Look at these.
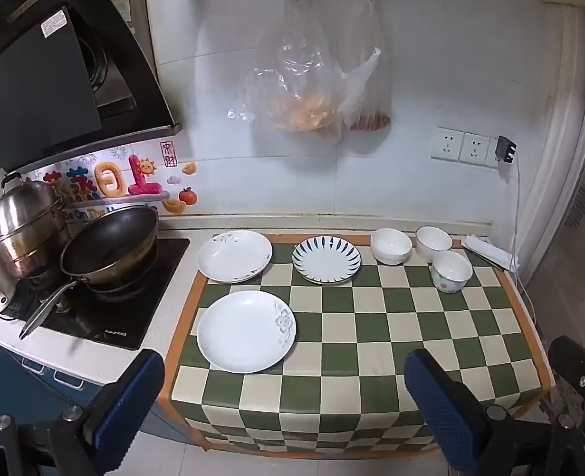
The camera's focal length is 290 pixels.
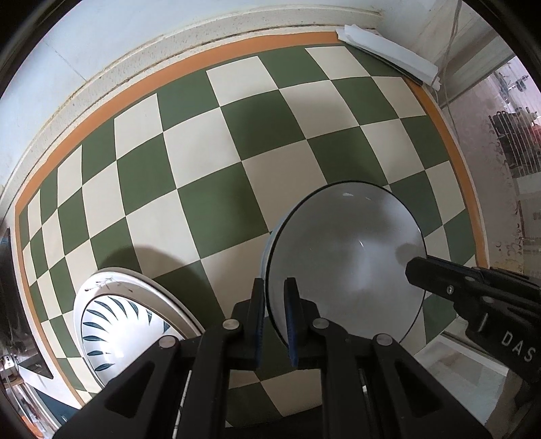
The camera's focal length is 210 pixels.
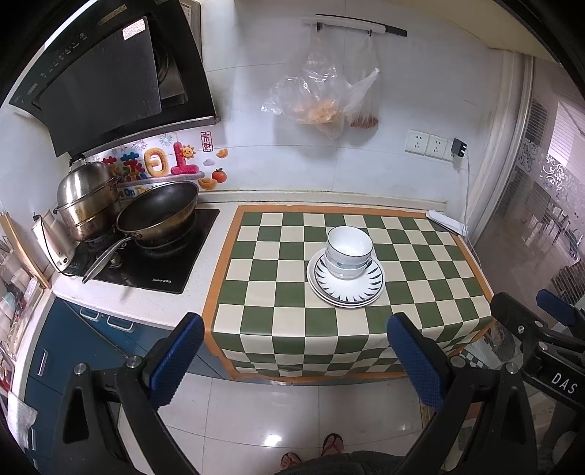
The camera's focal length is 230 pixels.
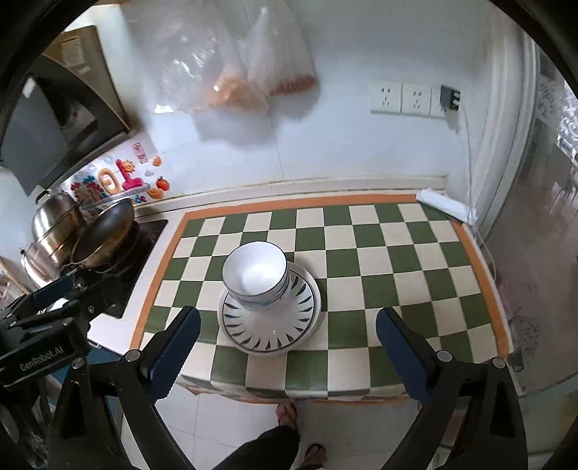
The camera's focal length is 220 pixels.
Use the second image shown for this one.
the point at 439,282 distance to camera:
8.6 cm
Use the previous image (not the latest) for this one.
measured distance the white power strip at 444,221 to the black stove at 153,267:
108.0 cm
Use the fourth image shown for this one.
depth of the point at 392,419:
73.4 cm
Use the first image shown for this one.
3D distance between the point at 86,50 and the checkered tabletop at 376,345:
90.1 cm
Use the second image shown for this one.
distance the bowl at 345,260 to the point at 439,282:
7.2 cm
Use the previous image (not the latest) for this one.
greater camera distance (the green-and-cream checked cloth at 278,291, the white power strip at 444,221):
The white power strip
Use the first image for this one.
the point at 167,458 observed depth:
90.3 cm
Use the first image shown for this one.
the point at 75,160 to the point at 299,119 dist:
76.6 cm
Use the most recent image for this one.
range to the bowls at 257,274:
38.8 cm
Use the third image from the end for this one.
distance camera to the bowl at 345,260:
14.5 cm
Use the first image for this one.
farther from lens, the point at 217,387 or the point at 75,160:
The point at 75,160
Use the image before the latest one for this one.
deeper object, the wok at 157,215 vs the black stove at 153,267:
The wok
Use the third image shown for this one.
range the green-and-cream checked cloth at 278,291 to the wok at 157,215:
52.5 cm
